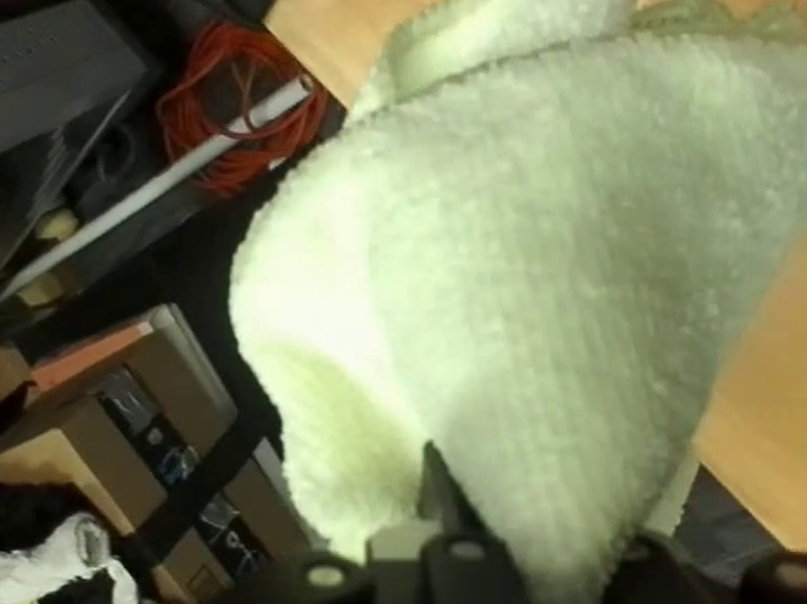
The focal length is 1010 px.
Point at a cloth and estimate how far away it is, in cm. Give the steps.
Pixel: (507, 259)
Endpoints: (316, 150), (720, 362)
Apparent size = sqrt((720 - 316)^2 + (362 - 150)^2) = 456 px
Physical size: about 7.2 cm
Distance = focal length * physical size / apparent size = 1010 * 7.2 / 456 = 15.9 cm
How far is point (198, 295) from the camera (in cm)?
133.2
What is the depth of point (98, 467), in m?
1.102
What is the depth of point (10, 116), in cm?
130.9
